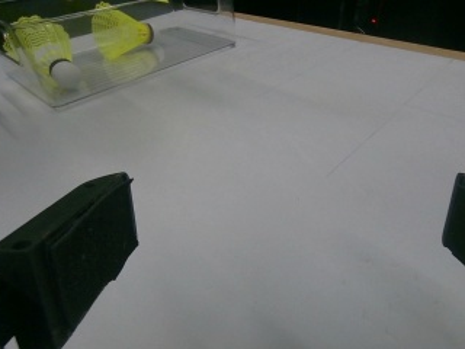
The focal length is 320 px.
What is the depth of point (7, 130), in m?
0.28
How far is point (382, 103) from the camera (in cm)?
29.3
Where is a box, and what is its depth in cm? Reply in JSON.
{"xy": [77, 47], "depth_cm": 29.3}
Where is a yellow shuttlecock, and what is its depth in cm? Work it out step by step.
Pixel: (122, 32)
Edges: (91, 22), (138, 46)
Apparent span = √((138 − 91)² + (46 − 22)²) = 53 px
Physical span ≈ 5.1 cm
Distance from the camera = focal length × physical span / apparent span = 320 × 5.1 / 53 = 30.8 cm
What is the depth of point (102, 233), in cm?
7.2
